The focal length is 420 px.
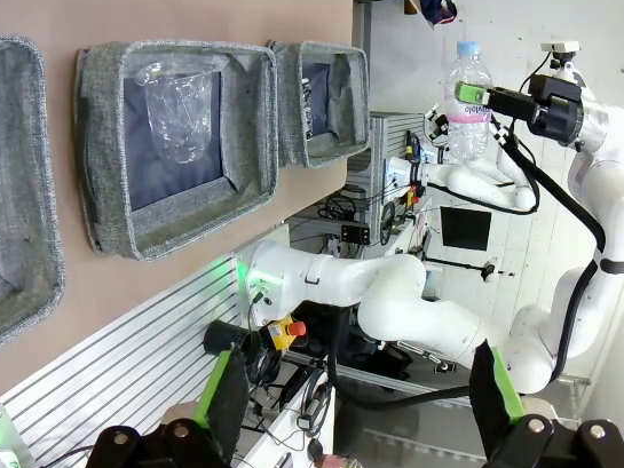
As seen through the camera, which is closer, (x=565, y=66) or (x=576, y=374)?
(x=565, y=66)

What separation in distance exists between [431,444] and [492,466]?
10.755 feet

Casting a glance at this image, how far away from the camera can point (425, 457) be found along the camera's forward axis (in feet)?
8.878

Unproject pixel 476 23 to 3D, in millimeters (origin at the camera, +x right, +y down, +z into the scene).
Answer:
(1342, -1772, 2966)

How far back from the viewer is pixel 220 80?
56.1cm

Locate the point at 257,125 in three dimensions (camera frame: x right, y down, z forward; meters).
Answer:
(-0.081, -0.159, 0.593)

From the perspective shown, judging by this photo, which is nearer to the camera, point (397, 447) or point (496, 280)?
point (397, 447)

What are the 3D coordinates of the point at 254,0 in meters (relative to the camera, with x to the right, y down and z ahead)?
(-0.097, -0.378, 0.597)

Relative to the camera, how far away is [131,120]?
1.426ft

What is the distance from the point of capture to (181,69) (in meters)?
0.486

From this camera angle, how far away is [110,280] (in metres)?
0.453

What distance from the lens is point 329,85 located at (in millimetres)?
875

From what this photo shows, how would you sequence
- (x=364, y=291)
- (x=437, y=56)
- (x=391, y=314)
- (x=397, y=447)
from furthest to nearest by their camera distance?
(x=437, y=56), (x=397, y=447), (x=364, y=291), (x=391, y=314)

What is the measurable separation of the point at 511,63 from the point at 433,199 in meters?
1.489

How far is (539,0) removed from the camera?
8.755 ft

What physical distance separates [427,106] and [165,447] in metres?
3.607

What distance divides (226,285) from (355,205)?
1.286 meters

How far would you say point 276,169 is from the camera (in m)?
0.614

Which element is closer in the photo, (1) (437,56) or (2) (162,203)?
(2) (162,203)

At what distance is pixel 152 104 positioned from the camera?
45.9 cm

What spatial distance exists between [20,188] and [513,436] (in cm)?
39.0

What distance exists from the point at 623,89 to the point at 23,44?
3.727 metres

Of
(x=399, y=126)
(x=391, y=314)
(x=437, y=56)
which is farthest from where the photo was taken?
(x=437, y=56)
